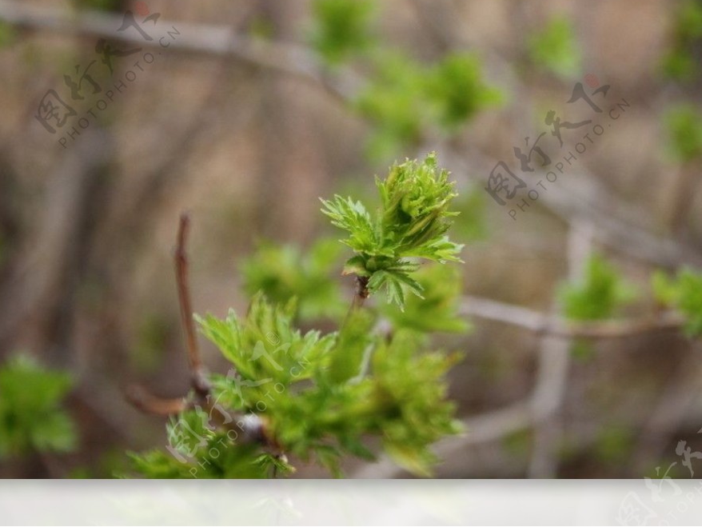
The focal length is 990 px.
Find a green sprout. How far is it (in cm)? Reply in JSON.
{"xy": [398, 228], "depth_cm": 27.5}
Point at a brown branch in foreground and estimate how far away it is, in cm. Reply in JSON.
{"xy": [188, 311], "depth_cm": 29.3}
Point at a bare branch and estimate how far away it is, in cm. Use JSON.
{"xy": [564, 326], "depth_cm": 41.5}
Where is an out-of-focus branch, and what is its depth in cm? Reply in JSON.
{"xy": [343, 89], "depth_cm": 56.5}
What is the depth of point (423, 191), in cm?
27.2
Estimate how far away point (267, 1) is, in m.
0.805
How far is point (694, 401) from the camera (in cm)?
77.1
